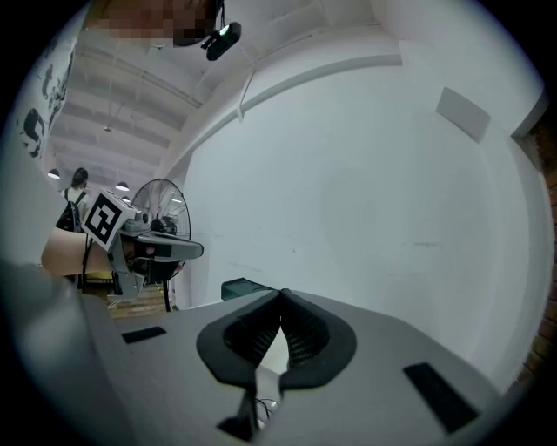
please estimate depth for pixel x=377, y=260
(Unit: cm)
38.5 cm

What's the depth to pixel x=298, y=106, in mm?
674 mm

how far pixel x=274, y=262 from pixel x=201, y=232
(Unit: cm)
78.9 cm

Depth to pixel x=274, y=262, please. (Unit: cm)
60.8 cm

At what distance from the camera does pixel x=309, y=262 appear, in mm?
518 mm

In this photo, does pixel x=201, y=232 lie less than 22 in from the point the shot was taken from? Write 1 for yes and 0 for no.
0

